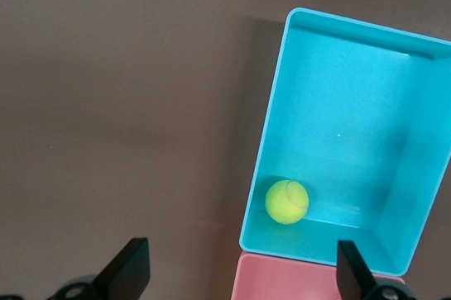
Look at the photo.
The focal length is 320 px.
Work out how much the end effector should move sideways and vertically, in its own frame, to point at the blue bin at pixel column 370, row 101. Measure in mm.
171 to the right, 67 up
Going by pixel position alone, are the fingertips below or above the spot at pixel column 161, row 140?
below
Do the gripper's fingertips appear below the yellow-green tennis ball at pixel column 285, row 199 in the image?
yes
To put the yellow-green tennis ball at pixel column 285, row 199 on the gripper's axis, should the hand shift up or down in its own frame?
down
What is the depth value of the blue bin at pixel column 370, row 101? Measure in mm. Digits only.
487
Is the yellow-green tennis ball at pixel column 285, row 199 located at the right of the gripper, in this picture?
yes
